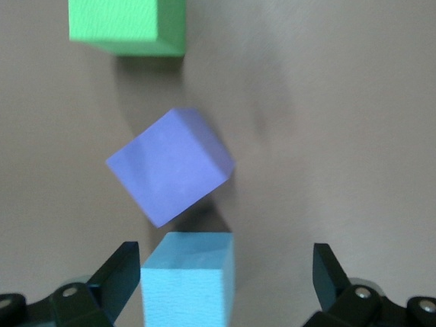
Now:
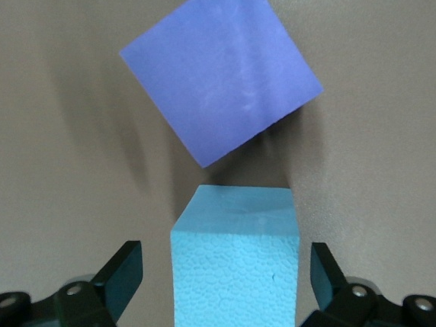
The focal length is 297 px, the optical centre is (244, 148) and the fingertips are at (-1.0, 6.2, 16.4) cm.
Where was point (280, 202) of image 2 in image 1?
[219, 244]
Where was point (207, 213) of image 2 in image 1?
[167, 254]
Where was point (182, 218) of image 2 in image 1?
[149, 258]
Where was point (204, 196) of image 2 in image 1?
[168, 241]
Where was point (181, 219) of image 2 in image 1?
[148, 259]
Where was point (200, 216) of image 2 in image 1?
[162, 257]
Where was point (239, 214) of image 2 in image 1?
[188, 254]
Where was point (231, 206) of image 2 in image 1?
[184, 248]
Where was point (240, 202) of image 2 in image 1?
[191, 245]
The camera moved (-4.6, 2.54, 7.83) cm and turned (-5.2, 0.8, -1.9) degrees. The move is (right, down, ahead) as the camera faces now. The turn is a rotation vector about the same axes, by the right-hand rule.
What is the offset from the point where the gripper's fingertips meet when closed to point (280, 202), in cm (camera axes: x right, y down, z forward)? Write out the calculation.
Same point in image 1: (219, 244)
Lens distortion: small
With the camera's turn undone = (219, 244) rotated by (5.2, -0.8, 1.9) degrees = (213, 214)
Parallax in x = 213 - 280 = -67 px
Pixels from centre = 213 - 244 = -31 px
Depth = (focal length * move right - pixels from centre * move ahead) / parallax = (297 * (-4.6) - (-31) * 7.83) / (-67) = (-1366.2 - (-242.73)) / (-67) = -1123.47 / (-67) = 16.8 cm
Right of the camera = (x - centre x) * depth / focal length = (280 - 244) * 16.8 / 297 = 2.0 cm
Down from the camera = (y - centre y) * depth / focal length = (202 - 148) * 16.8 / 297 = 3.1 cm
From the fingertips = (right, down, depth) - fingertips = (2.0, 3.1, 16.8) - (-1.0, 6.2, 16.4) = (3.0, -3.1, 0.4) cm
Between the fingers? no
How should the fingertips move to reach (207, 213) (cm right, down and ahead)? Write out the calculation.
Same point in image 1: (167, 254)
Lens distortion: small
With the camera's turn undone = (167, 254) rotated by (5.2, -0.8, 1.9) degrees = (162, 222)
Parallax in x = 162 - 207 = -45 px
Pixels from centre = 162 - 244 = -82 px
Depth = (focal length * move right - pixels from centre * move ahead) / parallax = (297 * (-4.6) - (-82) * 7.83) / (-45) = (-1366.2 - (-642.06)) / (-45) = -724.14 / (-45) = 16.1 cm
Right of the camera = (x - centre x) * depth / focal length = (207 - 244) * 16.1 / 297 = -2.0 cm
Down from the camera = (y - centre y) * depth / focal length = (213 - 148) * 16.1 / 297 = 3.5 cm
From the fingertips = (right, down, depth) - fingertips = (-2.0, 3.5, 16.1) - (-1.0, 6.2, 16.4) = (-1.0, -2.7, -0.3) cm
Between the fingers? no
